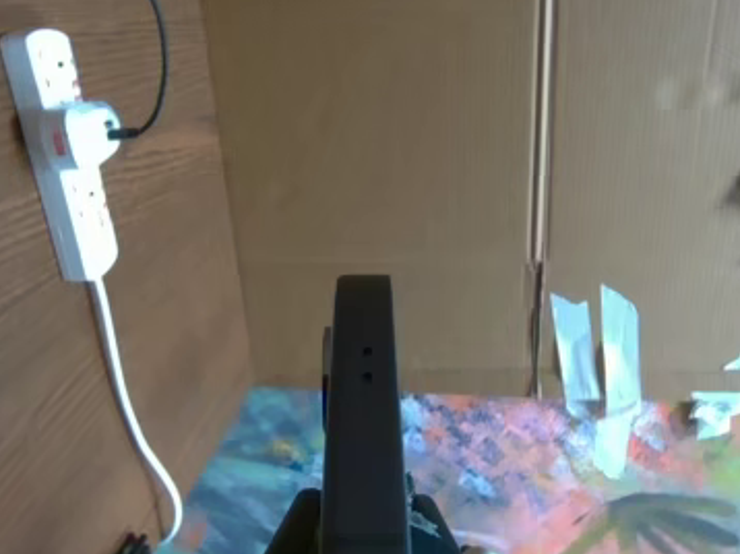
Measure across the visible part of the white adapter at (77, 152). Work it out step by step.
Actual span ≈ 20.5 cm
Edges: (44, 29), (109, 269)
Apparent span = √((109 - 44)² + (269 - 29)²) = 249 px
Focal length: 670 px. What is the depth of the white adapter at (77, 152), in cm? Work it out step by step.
Depth = focal length · actual span / apparent span = 670 · 20.5 / 249 = 55.2 cm
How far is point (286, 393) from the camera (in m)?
1.11
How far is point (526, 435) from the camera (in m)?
1.07
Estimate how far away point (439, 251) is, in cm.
96.1
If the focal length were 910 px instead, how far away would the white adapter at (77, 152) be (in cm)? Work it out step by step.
Depth = focal length · actual span / apparent span = 910 · 20.5 / 249 = 74.9 cm
